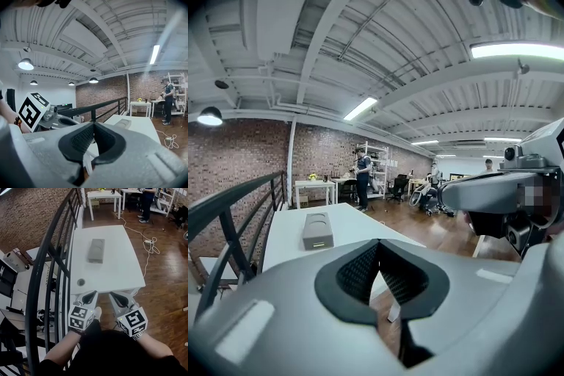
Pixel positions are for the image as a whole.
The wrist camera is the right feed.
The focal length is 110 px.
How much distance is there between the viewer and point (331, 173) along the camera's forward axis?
3.448m

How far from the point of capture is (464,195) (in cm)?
8.8

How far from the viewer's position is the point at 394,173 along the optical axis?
496.5 centimetres

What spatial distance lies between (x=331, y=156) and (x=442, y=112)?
371.5 centimetres

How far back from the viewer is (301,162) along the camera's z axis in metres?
2.838

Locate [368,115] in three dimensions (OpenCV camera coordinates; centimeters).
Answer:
(-21.2, -210.9, 289.0)

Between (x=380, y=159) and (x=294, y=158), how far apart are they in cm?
280.1

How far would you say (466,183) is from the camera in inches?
3.46

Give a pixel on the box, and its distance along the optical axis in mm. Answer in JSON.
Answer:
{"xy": [318, 229], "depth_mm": 430}

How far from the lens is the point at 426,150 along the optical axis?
517.3 centimetres

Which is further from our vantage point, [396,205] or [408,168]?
[408,168]

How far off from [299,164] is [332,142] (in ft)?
4.083

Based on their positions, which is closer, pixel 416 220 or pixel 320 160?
pixel 416 220

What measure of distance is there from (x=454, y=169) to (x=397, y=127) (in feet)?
11.205

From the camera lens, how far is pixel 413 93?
171.3 cm

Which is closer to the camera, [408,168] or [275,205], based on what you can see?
[275,205]

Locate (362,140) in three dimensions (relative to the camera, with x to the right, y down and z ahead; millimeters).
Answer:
(-514, -1776, 3951)

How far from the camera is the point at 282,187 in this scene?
2419mm
